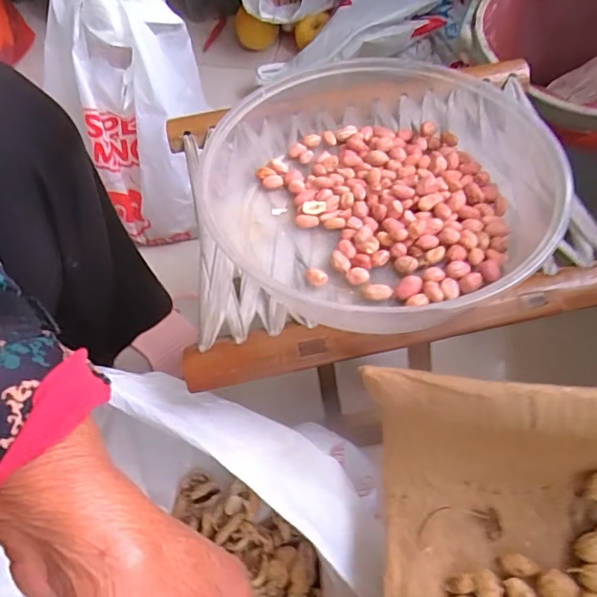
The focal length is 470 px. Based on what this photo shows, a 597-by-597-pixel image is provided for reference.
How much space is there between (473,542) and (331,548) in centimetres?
9.1

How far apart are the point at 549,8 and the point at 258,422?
0.582 meters

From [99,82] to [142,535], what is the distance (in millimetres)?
565

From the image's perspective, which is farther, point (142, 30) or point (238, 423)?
point (142, 30)

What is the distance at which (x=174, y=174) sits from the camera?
636mm

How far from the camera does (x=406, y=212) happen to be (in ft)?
1.145

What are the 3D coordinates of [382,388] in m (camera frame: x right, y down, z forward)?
(0.047, 0.050, 0.266)

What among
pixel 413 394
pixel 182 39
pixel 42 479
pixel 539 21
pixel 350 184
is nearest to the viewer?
pixel 42 479

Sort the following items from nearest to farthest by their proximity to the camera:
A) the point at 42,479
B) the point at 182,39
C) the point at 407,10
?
the point at 42,479, the point at 182,39, the point at 407,10

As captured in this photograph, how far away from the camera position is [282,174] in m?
0.385

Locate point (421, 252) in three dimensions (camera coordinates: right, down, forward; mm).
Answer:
(86, -32, 334)

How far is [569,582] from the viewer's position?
266 mm

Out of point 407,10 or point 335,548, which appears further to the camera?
point 407,10

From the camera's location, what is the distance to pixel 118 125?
0.626m

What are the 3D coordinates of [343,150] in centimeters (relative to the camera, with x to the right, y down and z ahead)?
(3.7, -12.3, 39.2)

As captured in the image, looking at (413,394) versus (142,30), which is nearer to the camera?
(413,394)

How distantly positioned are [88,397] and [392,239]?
223 mm

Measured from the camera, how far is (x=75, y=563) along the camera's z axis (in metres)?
0.167

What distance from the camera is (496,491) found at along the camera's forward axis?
0.288m

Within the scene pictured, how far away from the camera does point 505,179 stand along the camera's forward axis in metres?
0.370

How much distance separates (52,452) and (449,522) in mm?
227

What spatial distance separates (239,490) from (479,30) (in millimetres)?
518

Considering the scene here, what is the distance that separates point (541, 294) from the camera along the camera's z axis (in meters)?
0.317
